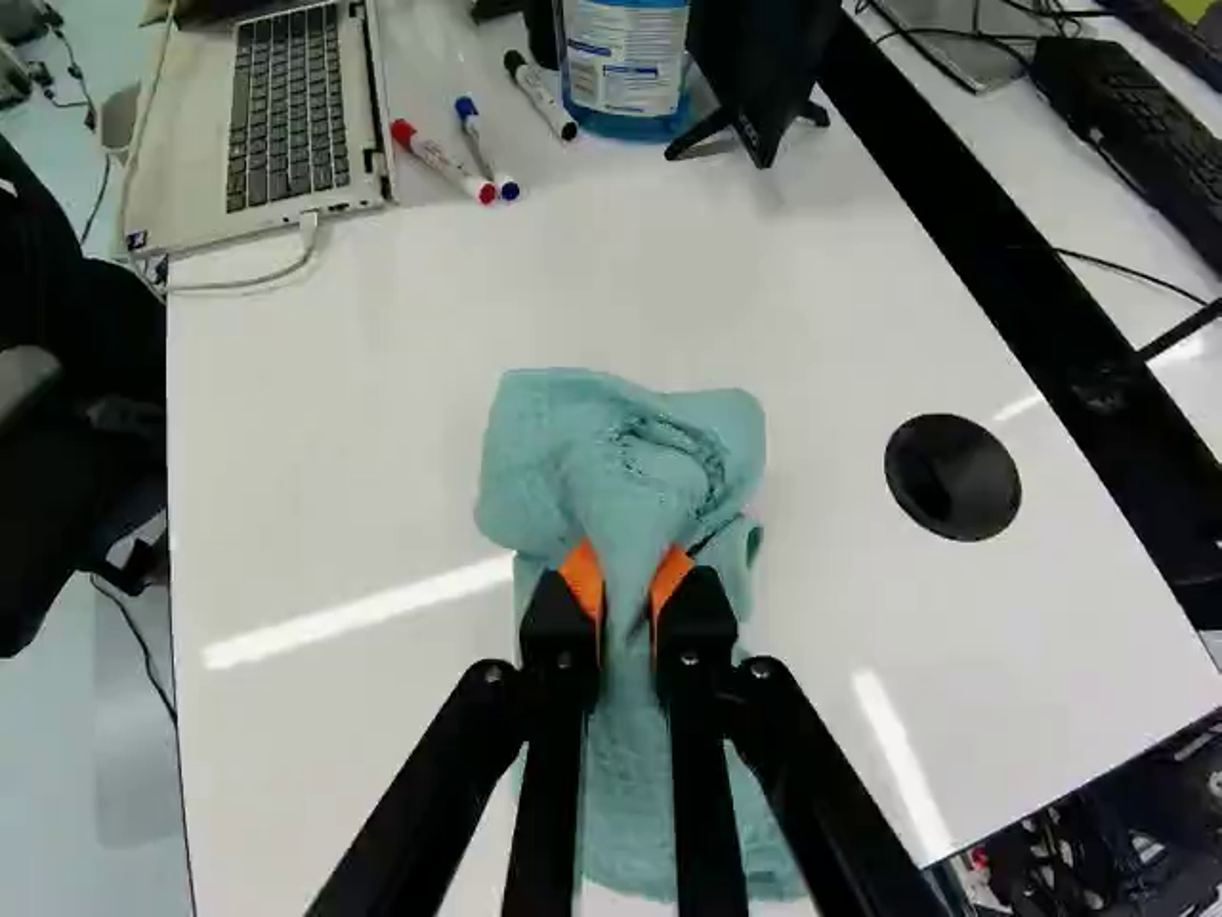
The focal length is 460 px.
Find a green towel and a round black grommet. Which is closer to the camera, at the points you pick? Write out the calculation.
Green towel: pixel (621, 465), depth ≈ 15.2 cm
Round black grommet: pixel (949, 476), depth ≈ 30.5 cm
Compare the depths: 15.2 < 30.5
Answer: green towel
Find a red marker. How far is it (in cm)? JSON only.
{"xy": [440, 157], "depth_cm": 37.7}
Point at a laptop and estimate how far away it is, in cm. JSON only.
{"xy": [298, 115], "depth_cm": 39.3}
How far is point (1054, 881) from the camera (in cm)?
69.5
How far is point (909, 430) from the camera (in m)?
0.316
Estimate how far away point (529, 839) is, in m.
0.086
